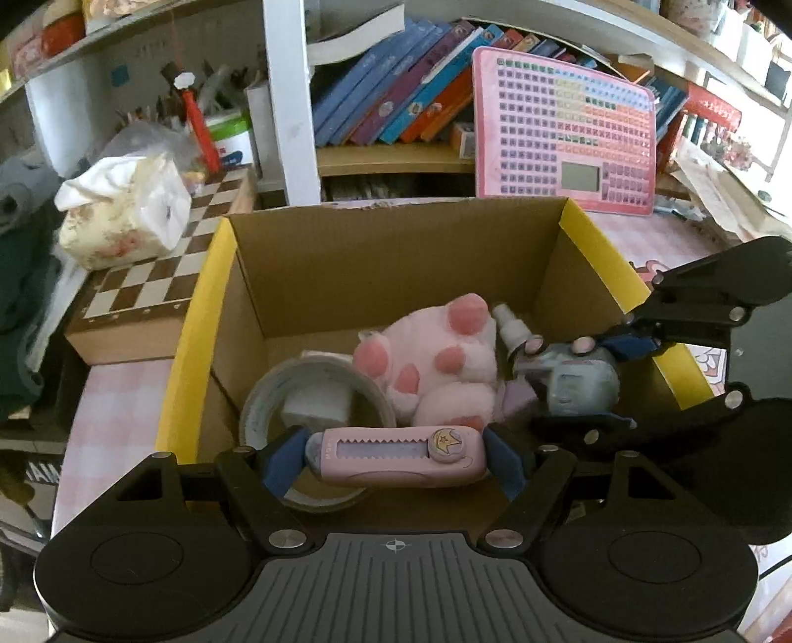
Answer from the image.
Which of the pink keyboard toy at 557,128 and the pink plush paw at 469,313 is at the front, depth-wise?
1. the pink plush paw
2. the pink keyboard toy

1

I'm about to grab the pink plush paw at 469,313. How wide is it, in centimeters?

2.3 centimeters

